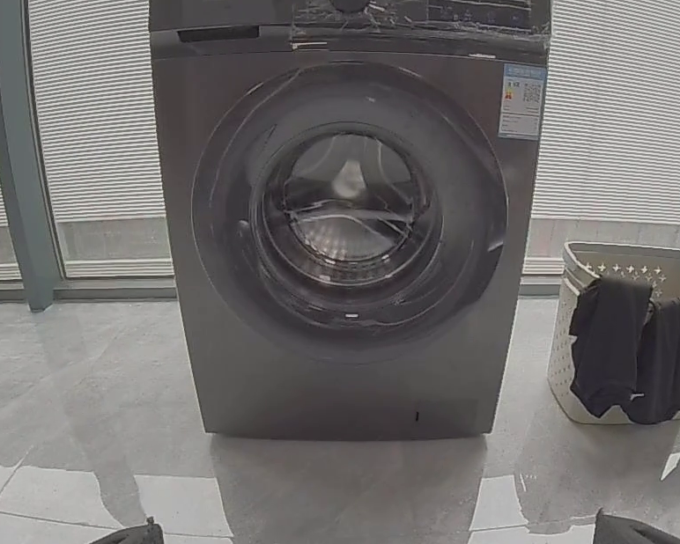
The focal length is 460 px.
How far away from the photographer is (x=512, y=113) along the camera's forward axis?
63.4 cm

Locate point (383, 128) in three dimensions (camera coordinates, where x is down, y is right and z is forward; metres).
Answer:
(-0.207, 0.061, 0.647)

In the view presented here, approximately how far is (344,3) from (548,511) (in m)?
0.873

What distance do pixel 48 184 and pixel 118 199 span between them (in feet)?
0.894

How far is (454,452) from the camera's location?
85.2 centimetres

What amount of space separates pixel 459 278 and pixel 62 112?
1.381 meters

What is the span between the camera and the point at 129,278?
155.1cm

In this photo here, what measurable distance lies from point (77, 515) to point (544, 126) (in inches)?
63.79

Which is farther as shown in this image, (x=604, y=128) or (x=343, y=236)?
(x=604, y=128)

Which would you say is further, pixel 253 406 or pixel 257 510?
pixel 253 406

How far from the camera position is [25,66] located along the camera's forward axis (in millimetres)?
1273

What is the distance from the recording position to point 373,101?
25.05 inches

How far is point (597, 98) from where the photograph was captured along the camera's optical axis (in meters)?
1.353

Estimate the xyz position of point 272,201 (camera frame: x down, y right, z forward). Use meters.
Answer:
(-0.110, -0.105, 0.706)

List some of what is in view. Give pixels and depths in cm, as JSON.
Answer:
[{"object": "machine", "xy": [350, 216], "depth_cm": 71.0}]

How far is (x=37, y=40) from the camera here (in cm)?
125.7

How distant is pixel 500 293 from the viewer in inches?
29.41

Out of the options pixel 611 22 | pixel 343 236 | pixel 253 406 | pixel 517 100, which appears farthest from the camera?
pixel 611 22
